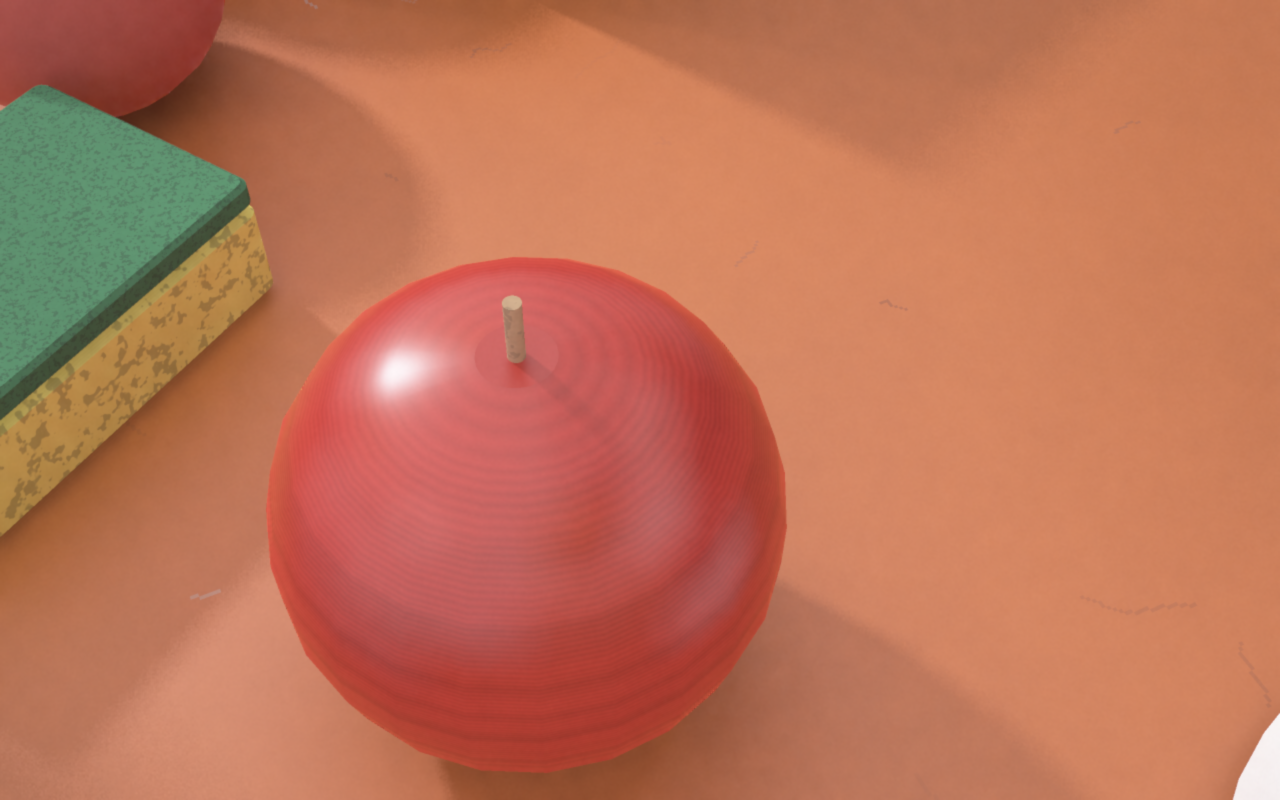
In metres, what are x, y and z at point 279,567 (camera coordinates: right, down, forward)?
(-0.050, 0.023, 0.196)

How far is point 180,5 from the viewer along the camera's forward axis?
0.294 m

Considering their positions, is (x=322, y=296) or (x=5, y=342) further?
(x=322, y=296)

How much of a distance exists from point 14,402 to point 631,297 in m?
0.112

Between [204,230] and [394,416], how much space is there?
0.324 feet

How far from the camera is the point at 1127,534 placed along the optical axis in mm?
253

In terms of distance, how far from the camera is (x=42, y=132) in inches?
10.80

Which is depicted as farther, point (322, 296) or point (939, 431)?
point (322, 296)

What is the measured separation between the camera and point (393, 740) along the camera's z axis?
22.7cm

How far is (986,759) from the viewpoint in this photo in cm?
22.6

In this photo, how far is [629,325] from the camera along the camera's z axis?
19.2 cm

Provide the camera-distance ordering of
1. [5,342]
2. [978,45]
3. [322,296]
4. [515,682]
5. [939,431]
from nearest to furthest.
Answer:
[515,682] → [5,342] → [939,431] → [322,296] → [978,45]

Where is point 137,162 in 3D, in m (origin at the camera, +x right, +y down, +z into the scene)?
(-0.096, -0.045, 0.269)

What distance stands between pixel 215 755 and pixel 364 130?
0.152 meters

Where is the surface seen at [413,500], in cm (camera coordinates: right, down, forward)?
(-2.9, 1.3, 17.7)

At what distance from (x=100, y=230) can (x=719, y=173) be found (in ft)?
0.427

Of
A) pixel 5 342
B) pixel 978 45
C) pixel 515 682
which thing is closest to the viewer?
pixel 515 682

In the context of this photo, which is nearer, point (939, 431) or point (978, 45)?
point (939, 431)

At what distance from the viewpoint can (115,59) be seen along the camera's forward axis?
0.953 feet

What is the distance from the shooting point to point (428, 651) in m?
0.179

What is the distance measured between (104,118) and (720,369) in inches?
5.91

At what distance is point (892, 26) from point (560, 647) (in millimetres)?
221

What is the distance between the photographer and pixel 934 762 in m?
0.225
